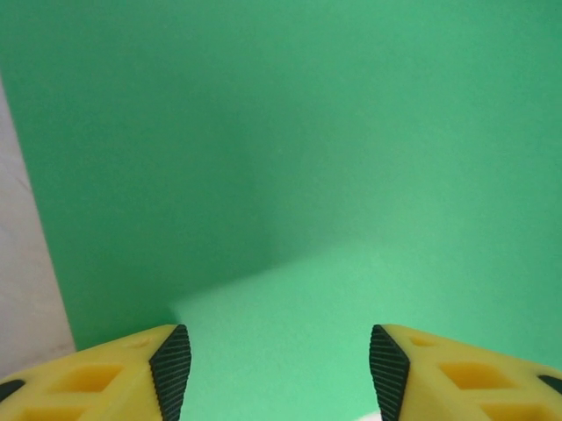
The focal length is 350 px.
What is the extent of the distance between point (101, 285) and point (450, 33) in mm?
143

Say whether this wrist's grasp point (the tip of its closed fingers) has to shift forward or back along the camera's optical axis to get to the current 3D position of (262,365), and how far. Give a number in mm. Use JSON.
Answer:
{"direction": "forward", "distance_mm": 20}

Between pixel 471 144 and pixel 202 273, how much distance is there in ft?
0.425

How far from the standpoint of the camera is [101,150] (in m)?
0.073

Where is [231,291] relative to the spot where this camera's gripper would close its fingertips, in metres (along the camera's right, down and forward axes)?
(-0.014, -0.012, 0.007)

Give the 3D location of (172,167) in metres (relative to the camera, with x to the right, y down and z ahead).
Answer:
(-0.025, -0.011, 0.082)

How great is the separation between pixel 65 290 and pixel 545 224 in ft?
0.909

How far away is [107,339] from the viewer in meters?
0.083

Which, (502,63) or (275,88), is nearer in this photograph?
(275,88)

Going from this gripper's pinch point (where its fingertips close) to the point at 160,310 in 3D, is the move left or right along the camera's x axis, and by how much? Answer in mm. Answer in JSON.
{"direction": "left", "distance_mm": 31}

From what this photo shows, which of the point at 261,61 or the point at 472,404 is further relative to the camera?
the point at 261,61

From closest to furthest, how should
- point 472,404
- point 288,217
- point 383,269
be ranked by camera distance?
1. point 472,404
2. point 288,217
3. point 383,269

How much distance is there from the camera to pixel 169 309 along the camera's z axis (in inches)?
3.56

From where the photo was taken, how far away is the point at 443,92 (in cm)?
13.3

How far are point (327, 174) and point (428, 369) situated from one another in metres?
0.063

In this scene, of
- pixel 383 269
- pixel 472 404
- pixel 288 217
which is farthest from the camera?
pixel 383 269

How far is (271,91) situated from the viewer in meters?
0.092

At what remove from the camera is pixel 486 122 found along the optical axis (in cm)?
15.5

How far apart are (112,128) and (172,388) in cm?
6.1

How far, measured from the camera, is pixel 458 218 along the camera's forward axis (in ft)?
0.526

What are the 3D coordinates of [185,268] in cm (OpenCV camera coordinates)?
(-2.4, 1.5, 9.0)

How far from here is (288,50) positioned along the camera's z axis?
9.2cm

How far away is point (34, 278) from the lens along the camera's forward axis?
7.2 cm

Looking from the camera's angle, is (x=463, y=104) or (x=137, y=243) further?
(x=463, y=104)

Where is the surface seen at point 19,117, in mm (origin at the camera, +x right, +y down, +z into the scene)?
(-48, -18, 64)

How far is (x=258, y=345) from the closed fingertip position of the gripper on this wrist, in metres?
0.020

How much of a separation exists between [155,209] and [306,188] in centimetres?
4.5
